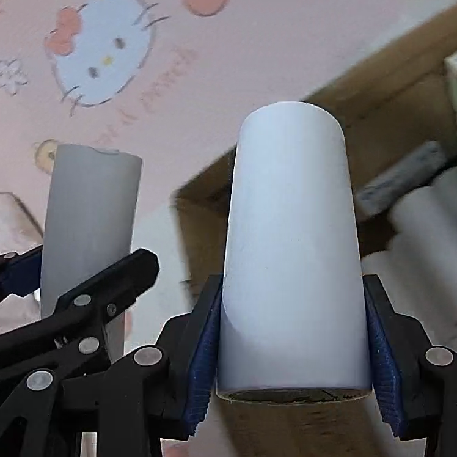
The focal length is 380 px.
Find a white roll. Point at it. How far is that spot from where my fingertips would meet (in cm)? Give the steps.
Where the fingertips would meet: at (286, 285), depth: about 12.9 cm
White roll: at (292, 323), depth: about 8.9 cm
Ahead = object depth - fingertip depth = 8.9 - 12.9 = -4.0 cm
Right of the fingertips: about 0.1 cm
Down from the fingertips: about -0.1 cm
Distance = sqrt(ahead^2 + right^2 + down^2) = sqrt((-4.0)^2 + 0.1^2 + (-0.1)^2) = 4.0 cm
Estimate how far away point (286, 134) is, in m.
0.132
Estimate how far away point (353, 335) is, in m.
0.091
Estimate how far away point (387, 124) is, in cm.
24.9
